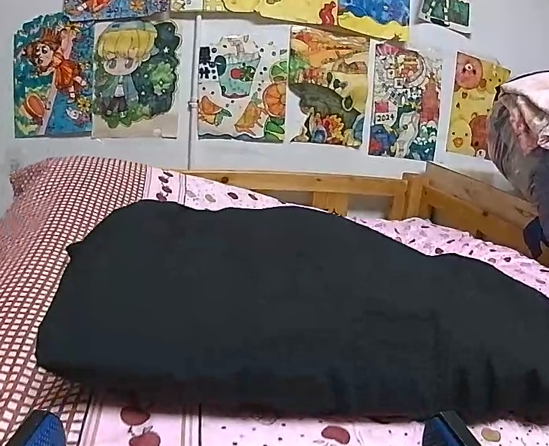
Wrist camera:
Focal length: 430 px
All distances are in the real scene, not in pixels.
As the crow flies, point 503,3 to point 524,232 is 98 centimeters.
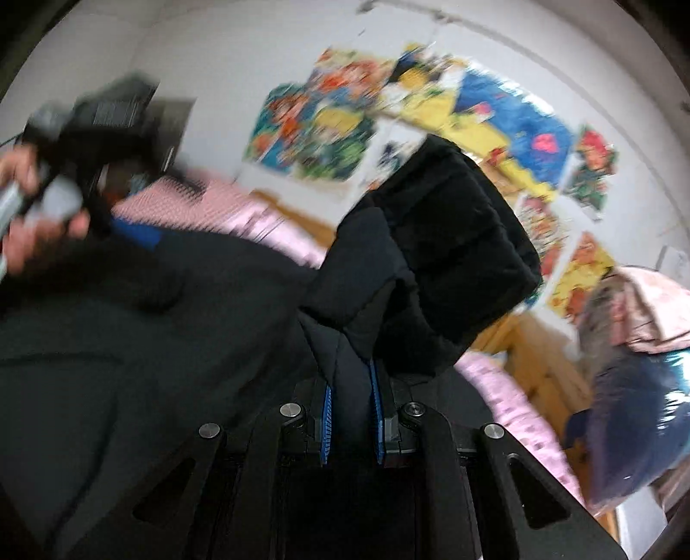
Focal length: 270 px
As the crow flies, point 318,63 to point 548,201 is 97 centimeters.
